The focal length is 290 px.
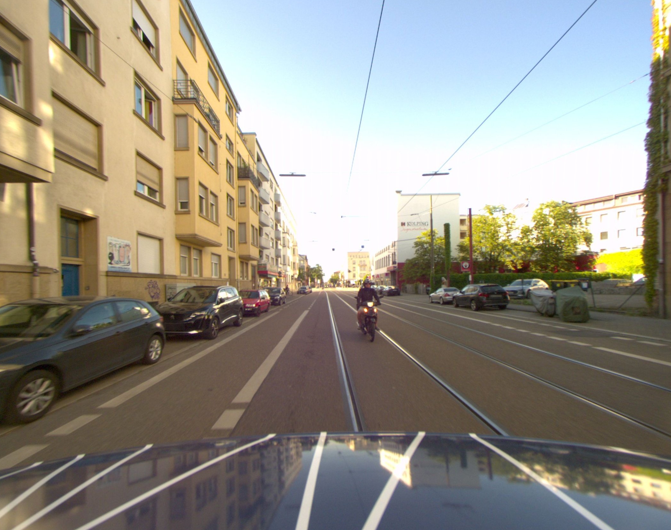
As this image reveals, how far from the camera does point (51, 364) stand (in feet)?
11.6

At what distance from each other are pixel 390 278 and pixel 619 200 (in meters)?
40.4

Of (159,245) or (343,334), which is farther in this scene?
(159,245)

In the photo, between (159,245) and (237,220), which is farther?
(237,220)

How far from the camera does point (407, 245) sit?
170ft

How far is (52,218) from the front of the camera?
25.4ft

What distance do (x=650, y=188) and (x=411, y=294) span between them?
2986 centimetres

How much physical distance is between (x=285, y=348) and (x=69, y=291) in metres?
7.17

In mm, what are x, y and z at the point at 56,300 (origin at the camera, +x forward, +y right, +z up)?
(7625, -7713, -989)

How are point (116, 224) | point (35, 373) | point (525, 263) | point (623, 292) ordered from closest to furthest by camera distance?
point (35, 373), point (116, 224), point (623, 292), point (525, 263)

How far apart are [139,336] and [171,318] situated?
2505 millimetres

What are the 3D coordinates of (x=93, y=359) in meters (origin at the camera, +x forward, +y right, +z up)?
(4.19, -3.70, -1.45)

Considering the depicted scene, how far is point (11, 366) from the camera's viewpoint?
3135 millimetres

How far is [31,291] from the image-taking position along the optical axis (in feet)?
22.4

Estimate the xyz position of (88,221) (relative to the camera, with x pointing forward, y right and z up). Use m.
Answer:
(9.14, -7.96, 1.37)

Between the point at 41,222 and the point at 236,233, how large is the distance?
55.3ft

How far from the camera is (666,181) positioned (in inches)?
448

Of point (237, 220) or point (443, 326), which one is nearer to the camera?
point (443, 326)

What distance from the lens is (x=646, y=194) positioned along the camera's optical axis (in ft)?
39.0

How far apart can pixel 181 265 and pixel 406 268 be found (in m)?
36.1

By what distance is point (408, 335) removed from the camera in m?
9.26

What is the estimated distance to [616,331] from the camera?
974 centimetres

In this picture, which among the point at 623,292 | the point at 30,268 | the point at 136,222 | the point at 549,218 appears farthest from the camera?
the point at 549,218
